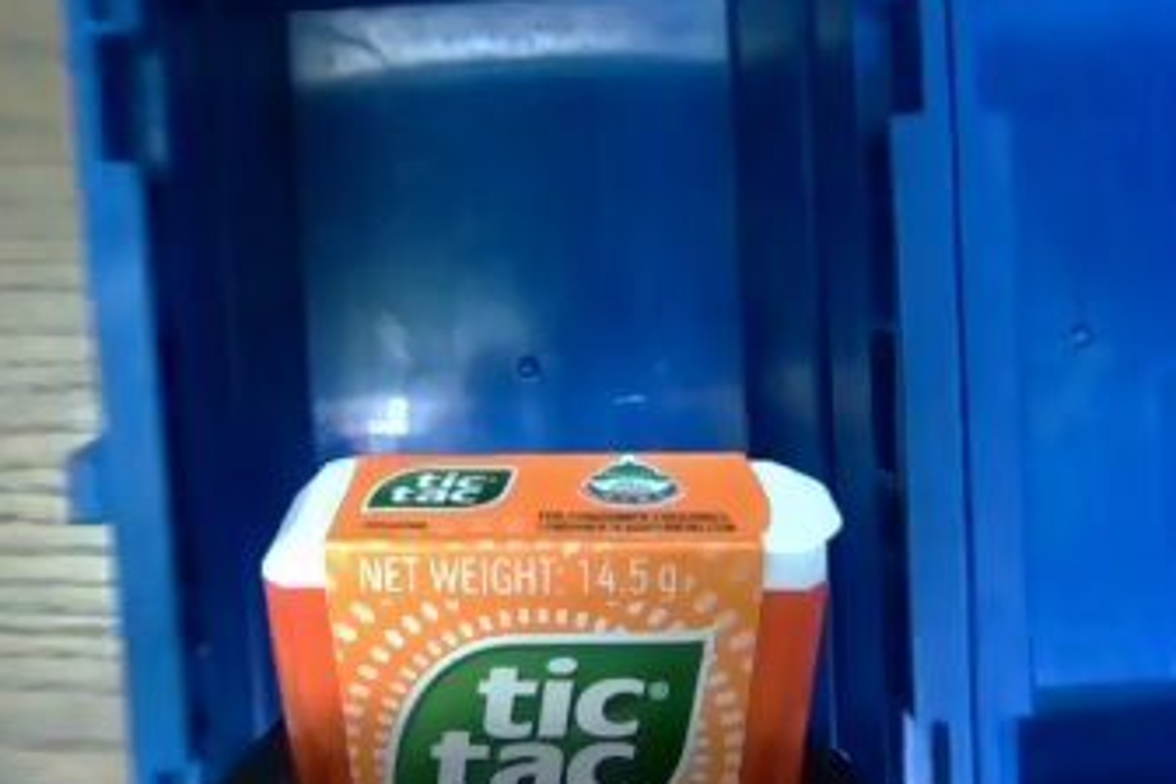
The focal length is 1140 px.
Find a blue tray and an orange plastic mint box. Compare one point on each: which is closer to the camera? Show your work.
Blue tray: pixel (950, 124), depth ≈ 12.5 cm
Orange plastic mint box: pixel (544, 610), depth ≈ 7.4 cm
Comparison: 7.4 < 12.5
Closer to the camera: orange plastic mint box
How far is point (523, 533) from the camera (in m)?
0.07
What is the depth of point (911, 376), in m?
0.13
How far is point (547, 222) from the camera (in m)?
0.20
